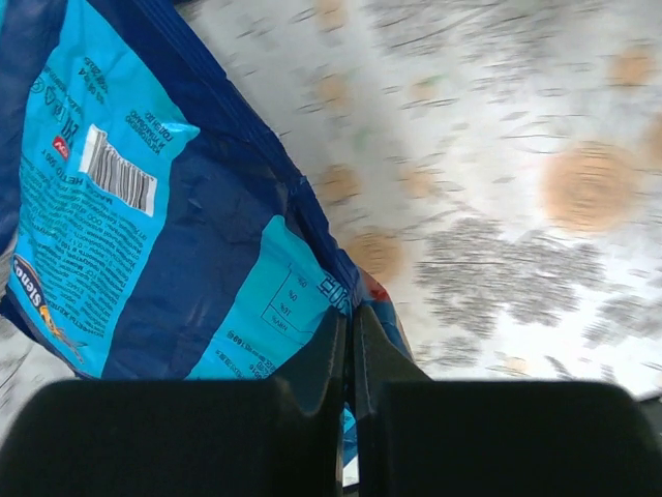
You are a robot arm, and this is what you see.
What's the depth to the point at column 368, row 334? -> approximately 110 millimetres
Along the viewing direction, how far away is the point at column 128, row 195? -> approximately 157 millimetres
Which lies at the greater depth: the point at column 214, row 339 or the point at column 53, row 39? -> the point at column 53, row 39
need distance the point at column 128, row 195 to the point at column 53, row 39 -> approximately 98 millimetres
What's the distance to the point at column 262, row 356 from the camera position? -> approximately 145 millimetres
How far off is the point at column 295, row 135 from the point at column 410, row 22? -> approximately 72 millimetres
